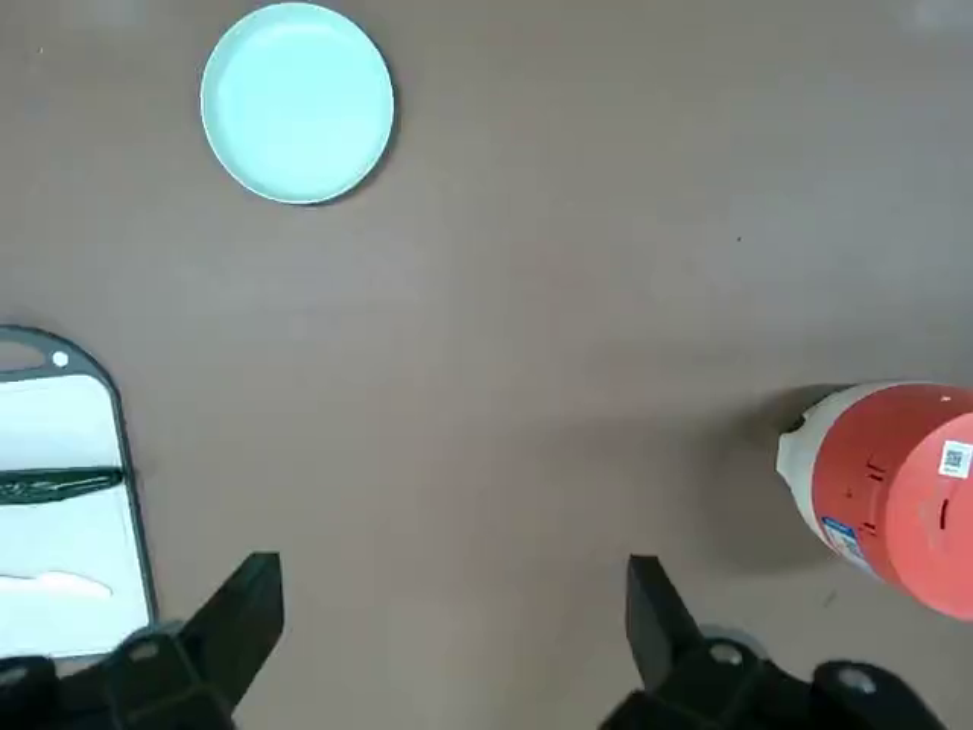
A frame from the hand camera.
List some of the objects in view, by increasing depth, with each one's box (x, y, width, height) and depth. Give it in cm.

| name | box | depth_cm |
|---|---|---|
| red and white container | [777, 383, 196, 236] | 44.3 |
| light turquoise plate | [201, 3, 193, 201] | 56.9 |
| black and white cutting board | [0, 325, 155, 332] | 62.4 |
| white knife | [0, 570, 113, 29] | 62.5 |

